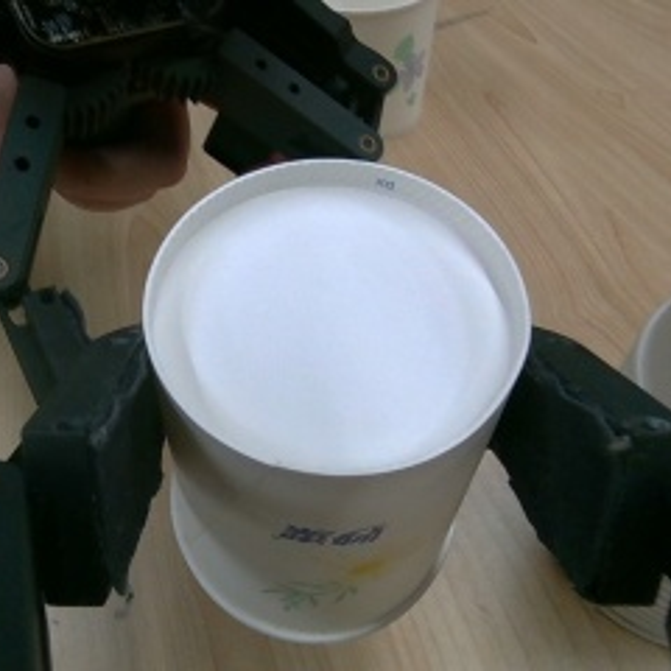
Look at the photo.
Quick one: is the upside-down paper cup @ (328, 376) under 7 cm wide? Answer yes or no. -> Yes
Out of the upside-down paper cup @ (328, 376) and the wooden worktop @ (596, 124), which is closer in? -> The upside-down paper cup
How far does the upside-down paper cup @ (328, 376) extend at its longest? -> Around 8.5 cm
